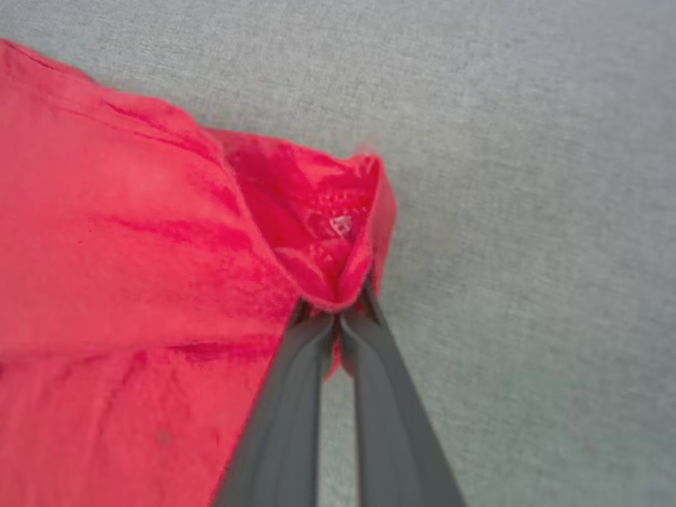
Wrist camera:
Tell me the distance from the camera to the surface at (487, 259). Roughly is fine. Tell me briefly.
I'd estimate 14 centimeters.
How far off is the surface at (487, 259) from the surface at (77, 44)? Roughly is fine. Tell me briefly.
Somewhere around 23 centimeters.
Work out whether the surface at (581, 147) or the surface at (77, 44) is the more distant one. Tell me briefly.
The surface at (77, 44) sits farther back.
what is distance between the surface at (37, 246) and the surface at (83, 325)
Roughly is fine. Tell me briefly.
I get 5 centimeters.
Quick one: depth of the surface at (83, 325)? Roughly is fine. Tell me briefly.
It's 14 centimeters away.
how far is it the surface at (295, 222) to the surface at (581, 147)
Roughly is fine. Tell me briefly.
About 12 centimeters.
